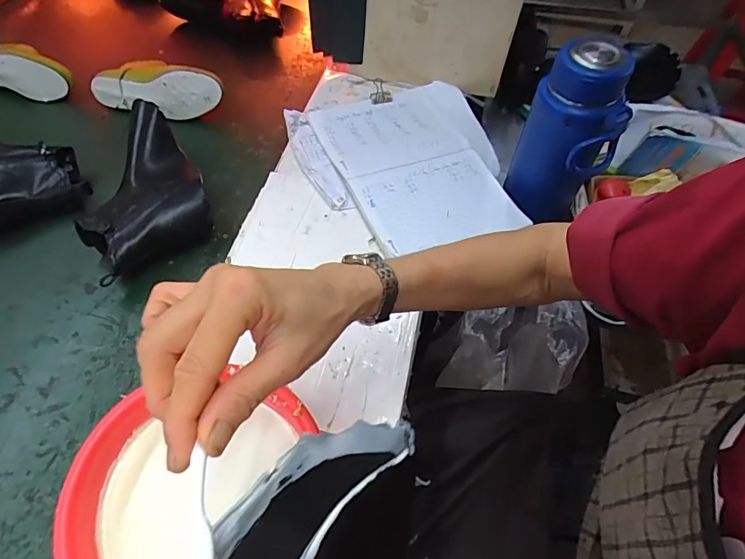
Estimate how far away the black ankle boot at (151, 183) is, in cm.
58.9
